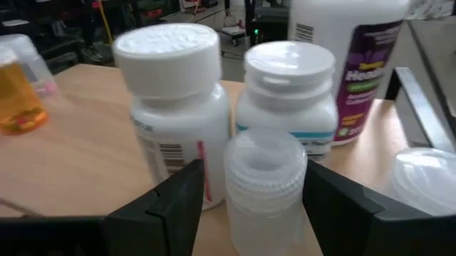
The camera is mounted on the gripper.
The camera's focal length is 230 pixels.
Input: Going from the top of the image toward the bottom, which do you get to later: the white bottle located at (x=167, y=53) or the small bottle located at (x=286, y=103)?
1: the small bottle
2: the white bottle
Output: 1
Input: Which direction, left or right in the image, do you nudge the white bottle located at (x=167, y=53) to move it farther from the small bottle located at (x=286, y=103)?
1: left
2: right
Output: 1
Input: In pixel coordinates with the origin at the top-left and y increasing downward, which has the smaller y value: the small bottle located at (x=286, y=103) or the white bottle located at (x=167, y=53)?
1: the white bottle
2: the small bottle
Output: 1
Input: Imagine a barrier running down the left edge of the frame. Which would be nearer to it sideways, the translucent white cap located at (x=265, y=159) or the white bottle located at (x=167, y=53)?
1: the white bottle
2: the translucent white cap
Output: 1
